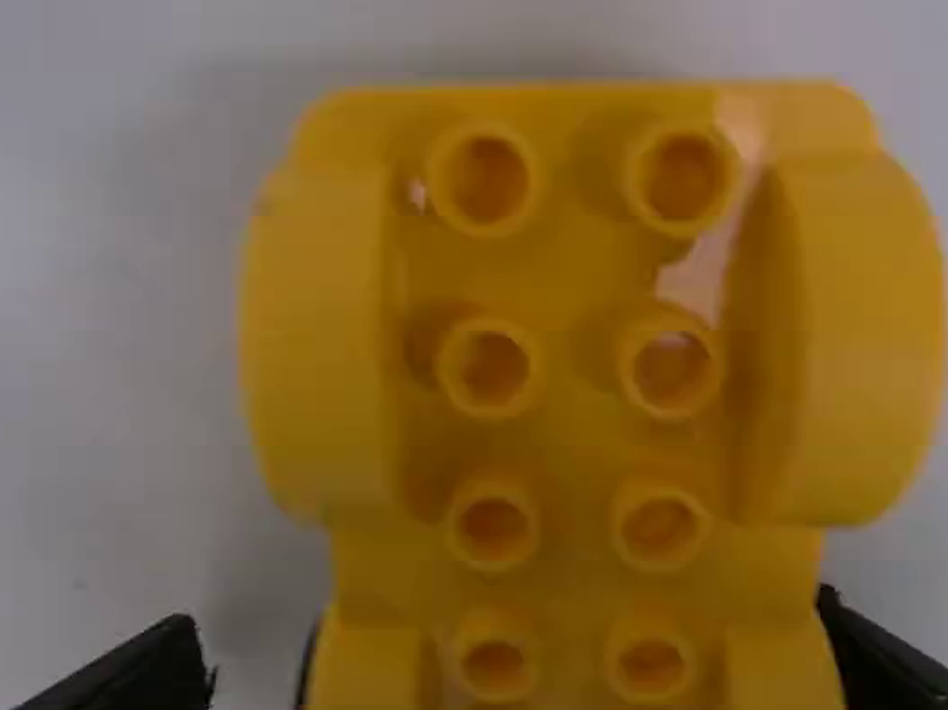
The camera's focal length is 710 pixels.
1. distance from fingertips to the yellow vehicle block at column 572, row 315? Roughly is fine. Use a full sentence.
The Euclidean distance from the gripper fingertips to the yellow vehicle block at column 572, row 315 is 5 cm.
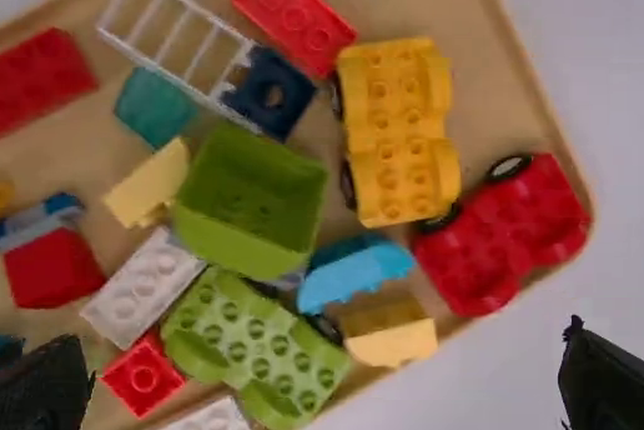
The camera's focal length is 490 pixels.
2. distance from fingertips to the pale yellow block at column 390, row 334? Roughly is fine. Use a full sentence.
The Euclidean distance from the gripper fingertips to the pale yellow block at column 390, row 334 is 17 cm.
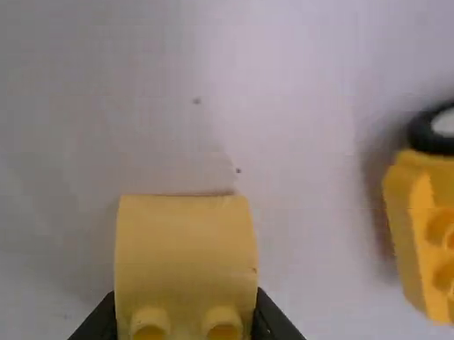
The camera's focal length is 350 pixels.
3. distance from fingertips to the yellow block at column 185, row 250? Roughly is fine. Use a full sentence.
The Euclidean distance from the gripper fingertips to the yellow block at column 185, row 250 is 3 cm.
